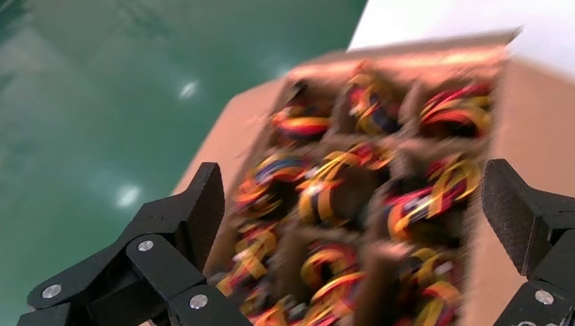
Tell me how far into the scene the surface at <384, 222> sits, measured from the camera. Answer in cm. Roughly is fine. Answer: 34 cm
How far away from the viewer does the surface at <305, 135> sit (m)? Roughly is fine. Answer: 0.43 m
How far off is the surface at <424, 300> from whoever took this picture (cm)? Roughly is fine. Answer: 33 cm
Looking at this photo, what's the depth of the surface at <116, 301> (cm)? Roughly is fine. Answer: 10 cm
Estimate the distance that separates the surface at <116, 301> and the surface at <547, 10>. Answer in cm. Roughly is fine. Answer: 72 cm
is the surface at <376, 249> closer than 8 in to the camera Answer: no
